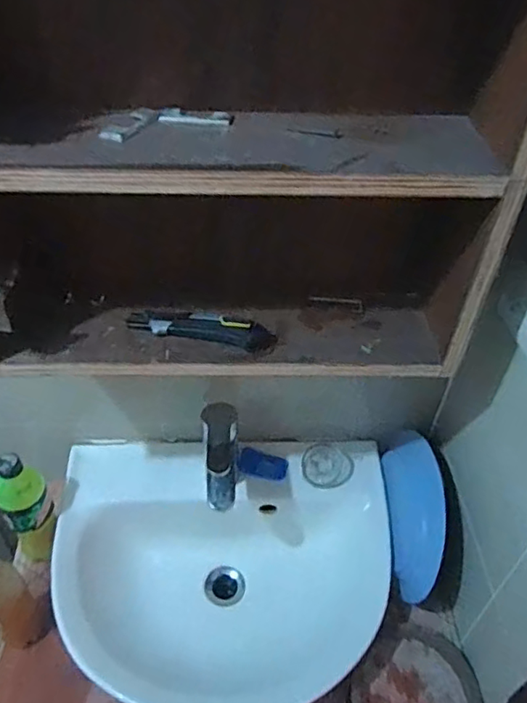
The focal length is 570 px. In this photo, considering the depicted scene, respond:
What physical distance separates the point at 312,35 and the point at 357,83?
0.194 ft

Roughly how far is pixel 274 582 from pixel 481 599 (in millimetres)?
297

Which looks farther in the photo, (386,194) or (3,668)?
(3,668)

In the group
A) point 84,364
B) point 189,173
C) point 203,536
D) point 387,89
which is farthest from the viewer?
point 203,536

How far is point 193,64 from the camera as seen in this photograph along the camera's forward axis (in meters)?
0.525

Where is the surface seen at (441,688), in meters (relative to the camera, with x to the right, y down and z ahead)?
(0.232, 0.439, 0.726)

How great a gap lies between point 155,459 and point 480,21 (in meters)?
0.682

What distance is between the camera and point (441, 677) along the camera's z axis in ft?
2.406

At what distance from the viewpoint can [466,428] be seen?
2.564 feet

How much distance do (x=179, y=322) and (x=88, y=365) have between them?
10.7cm

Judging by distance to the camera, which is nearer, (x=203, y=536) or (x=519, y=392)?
(x=519, y=392)

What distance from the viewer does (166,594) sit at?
847mm

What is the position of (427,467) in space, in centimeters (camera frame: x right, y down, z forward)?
(22.7, 16.1, 78.4)

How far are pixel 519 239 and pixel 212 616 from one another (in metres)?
0.649

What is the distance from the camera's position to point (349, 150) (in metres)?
0.491

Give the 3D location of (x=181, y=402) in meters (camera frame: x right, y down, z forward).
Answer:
(-0.125, 0.079, 0.871)

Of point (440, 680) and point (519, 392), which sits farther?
point (440, 680)

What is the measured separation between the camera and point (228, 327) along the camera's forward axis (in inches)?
24.03

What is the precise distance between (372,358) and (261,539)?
0.367 m

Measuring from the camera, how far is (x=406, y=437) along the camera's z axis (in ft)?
2.892

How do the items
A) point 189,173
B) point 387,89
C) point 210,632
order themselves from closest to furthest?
point 189,173
point 387,89
point 210,632

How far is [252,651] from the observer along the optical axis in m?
0.760

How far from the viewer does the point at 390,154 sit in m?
0.489
